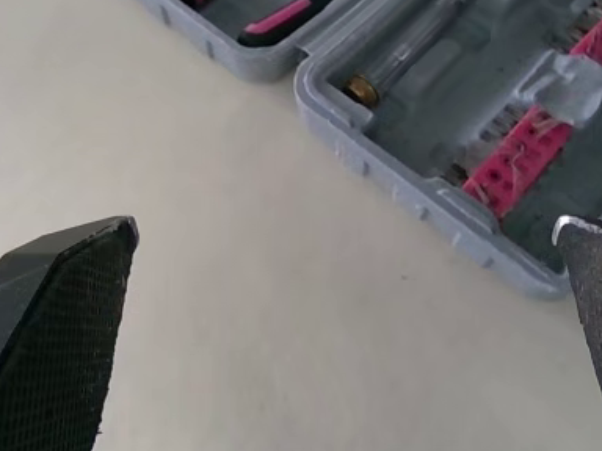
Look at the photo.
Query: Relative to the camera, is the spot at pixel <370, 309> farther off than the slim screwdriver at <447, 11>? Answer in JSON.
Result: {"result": false}
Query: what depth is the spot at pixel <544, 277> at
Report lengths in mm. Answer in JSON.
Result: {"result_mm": 185}
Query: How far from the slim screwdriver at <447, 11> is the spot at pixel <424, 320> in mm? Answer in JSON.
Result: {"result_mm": 125}
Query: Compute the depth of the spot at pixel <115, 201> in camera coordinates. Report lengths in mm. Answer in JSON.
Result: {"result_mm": 216}
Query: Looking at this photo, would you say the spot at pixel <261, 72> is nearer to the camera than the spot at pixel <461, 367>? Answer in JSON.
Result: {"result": false}
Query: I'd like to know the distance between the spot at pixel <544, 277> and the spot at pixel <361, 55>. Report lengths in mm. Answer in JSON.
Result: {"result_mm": 102}
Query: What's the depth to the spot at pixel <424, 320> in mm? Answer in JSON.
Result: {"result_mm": 203}
